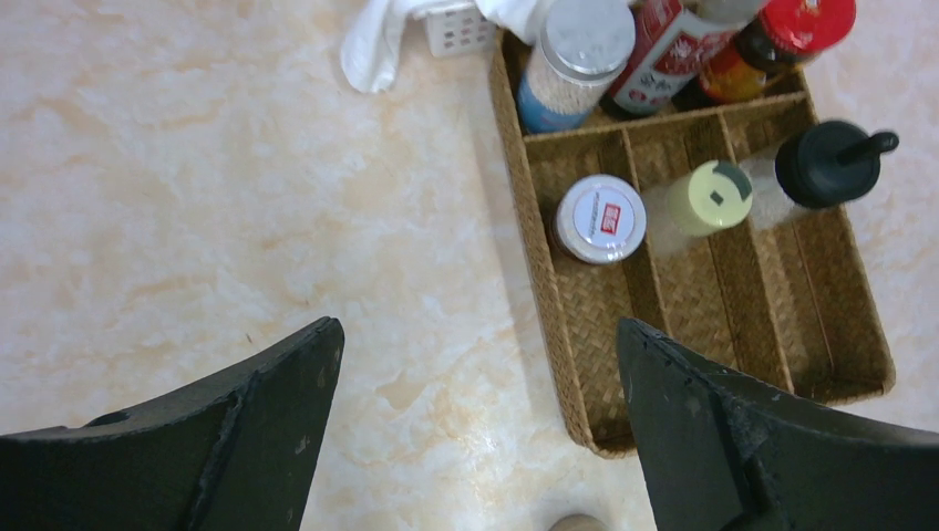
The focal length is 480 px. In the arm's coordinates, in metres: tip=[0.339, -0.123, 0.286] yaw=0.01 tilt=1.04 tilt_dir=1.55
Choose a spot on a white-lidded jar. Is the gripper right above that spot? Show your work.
White-lidded jar: at (598, 227)
Spot straight below the gripper: (457, 339)
Error right in the image: about 0.095 m
Error up in the image: about 0.077 m
Image right, in the arm's axes = (cos(yaw), sin(yaw)) = (cos(0.01), sin(0.01)) = (1.000, 0.010)
Image up, in the arm's axes = (-sin(yaw), cos(yaw)) = (-0.010, 1.000)
Move = error right * image right + error up * image up = 0.095 * (1.000, 0.010) + 0.077 * (-0.010, 1.000) = (0.094, 0.078) m
New position = tip + move = (0.339, -0.123) + (0.094, 0.078) = (0.433, -0.045) m
Distance to move = sqrt(0.094^2 + 0.078^2) = 0.122 m
Lined up (within 0.02 m)? 0.122 >= 0.02, so no
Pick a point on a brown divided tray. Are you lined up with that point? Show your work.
Brown divided tray: at (761, 299)
Spot straight below the gripper: (457, 339)
Error right in the image: about 0.241 m
Error up in the image: about 0.033 m
Image right, in the arm's axes = (cos(yaw), sin(yaw)) = (cos(0.01), sin(0.01)) = (1.000, 0.010)
Image up, in the arm's axes = (-sin(yaw), cos(yaw)) = (-0.010, 1.000)
Move = error right * image right + error up * image up = 0.241 * (1.000, 0.010) + 0.033 * (-0.010, 1.000) = (0.241, 0.035) m
New position = tip + move = (0.339, -0.123) + (0.241, 0.035) = (0.580, -0.088) m
Distance to move = sqrt(0.241^2 + 0.035^2) = 0.244 m
Lined up (within 0.02 m)? 0.244 >= 0.02, so no
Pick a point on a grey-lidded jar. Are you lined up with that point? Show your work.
Grey-lidded jar: at (585, 43)
Spot straight below the gripper: (457, 339)
Error right in the image: about 0.071 m
Error up in the image: about 0.175 m
Image right, in the arm's axes = (cos(yaw), sin(yaw)) = (cos(0.01), sin(0.01)) = (1.000, 0.010)
Image up, in the arm's axes = (-sin(yaw), cos(yaw)) = (-0.010, 1.000)
Move = error right * image right + error up * image up = 0.071 * (1.000, 0.010) + 0.175 * (-0.010, 1.000) = (0.069, 0.176) m
New position = tip + move = (0.339, -0.123) + (0.069, 0.176) = (0.408, 0.053) m
Distance to move = sqrt(0.069^2 + 0.176^2) = 0.189 m
Lined up (within 0.02 m)? 0.189 >= 0.02, so no
